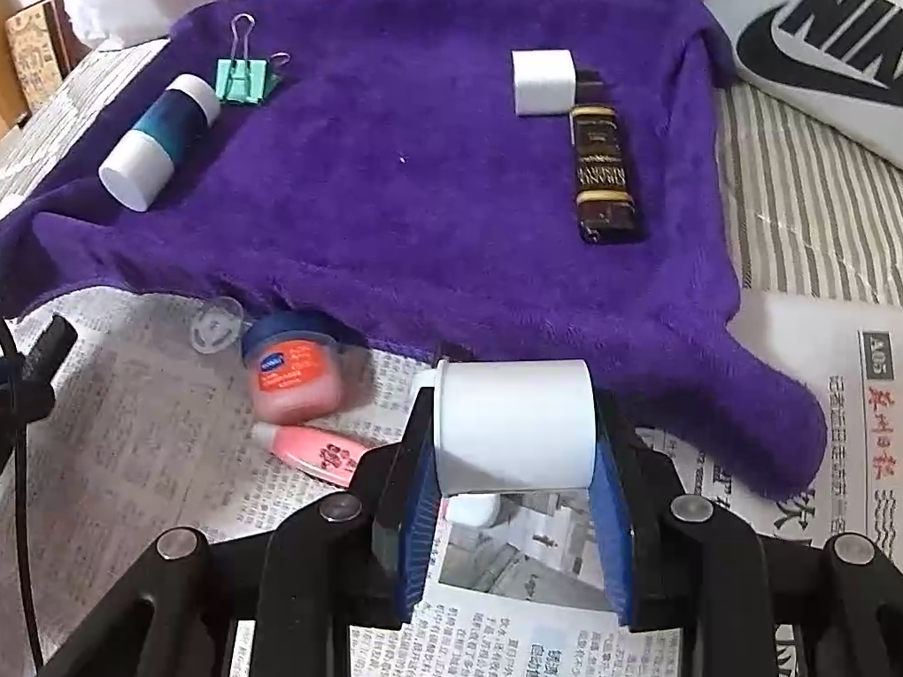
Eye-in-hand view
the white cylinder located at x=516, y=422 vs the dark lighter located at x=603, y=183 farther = dark lighter
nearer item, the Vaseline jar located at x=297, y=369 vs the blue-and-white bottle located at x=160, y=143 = Vaseline jar
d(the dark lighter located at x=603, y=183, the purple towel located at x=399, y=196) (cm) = 8.8
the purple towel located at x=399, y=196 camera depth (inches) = 9.2
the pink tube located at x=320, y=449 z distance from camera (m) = 0.162
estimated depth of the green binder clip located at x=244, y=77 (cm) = 27.8
